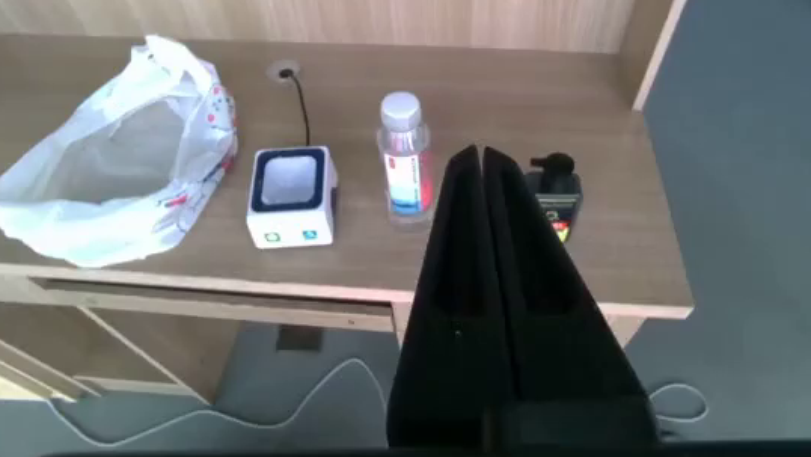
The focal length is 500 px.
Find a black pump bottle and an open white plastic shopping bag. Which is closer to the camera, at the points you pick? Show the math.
Black pump bottle: at (561, 204), depth ≈ 55.6 cm
Open white plastic shopping bag: at (107, 171), depth ≈ 68.1 cm
Compare the depths: 55.6 < 68.1
Closer to the camera: black pump bottle
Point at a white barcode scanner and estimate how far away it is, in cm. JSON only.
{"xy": [291, 198], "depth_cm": 58.9}
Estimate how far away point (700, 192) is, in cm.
165.6
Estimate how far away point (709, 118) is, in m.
1.856
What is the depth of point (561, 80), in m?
0.805
